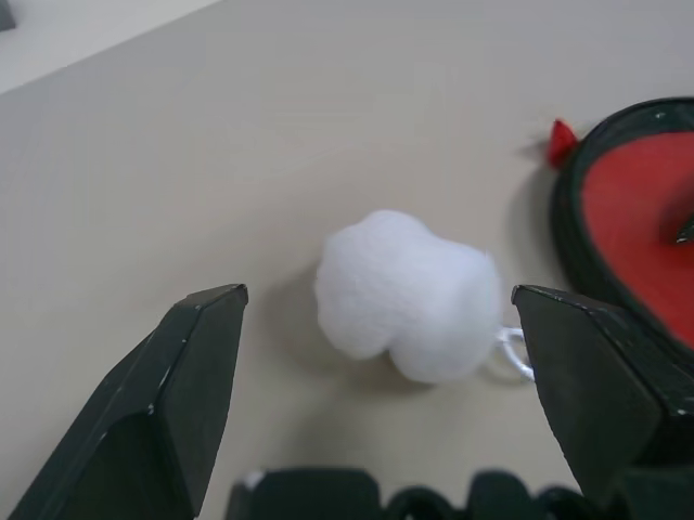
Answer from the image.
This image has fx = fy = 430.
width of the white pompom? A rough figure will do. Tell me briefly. From the image, the width of the white pompom is estimated at 4 centimeters.
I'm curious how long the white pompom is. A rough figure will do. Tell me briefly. In real life, the white pompom is about 6 centimeters long.
